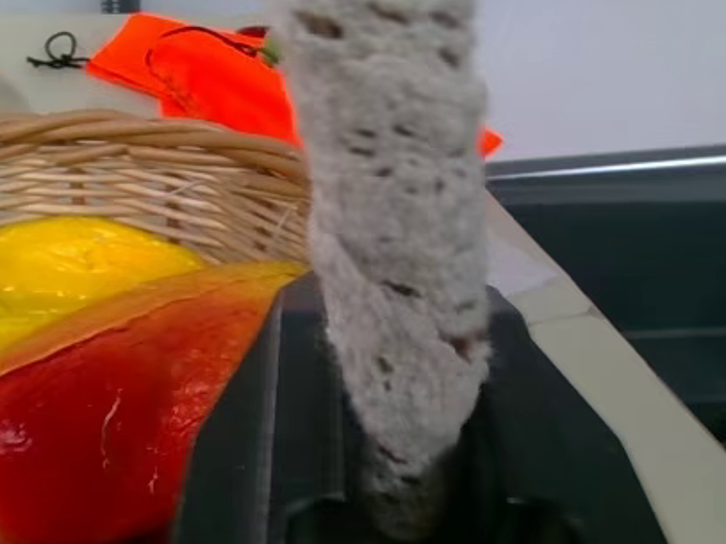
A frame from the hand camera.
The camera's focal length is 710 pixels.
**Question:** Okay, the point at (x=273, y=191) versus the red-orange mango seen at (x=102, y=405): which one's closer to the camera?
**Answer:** the red-orange mango seen at (x=102, y=405)

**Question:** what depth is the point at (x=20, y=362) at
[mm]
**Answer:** ~133 millimeters

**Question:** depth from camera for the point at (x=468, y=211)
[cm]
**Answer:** ~6.1 centimeters

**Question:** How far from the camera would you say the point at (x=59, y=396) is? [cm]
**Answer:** ~12.8 centimeters

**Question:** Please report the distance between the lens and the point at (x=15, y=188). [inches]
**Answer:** ~8.7 inches

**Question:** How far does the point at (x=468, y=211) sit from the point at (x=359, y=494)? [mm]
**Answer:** ~27 millimeters

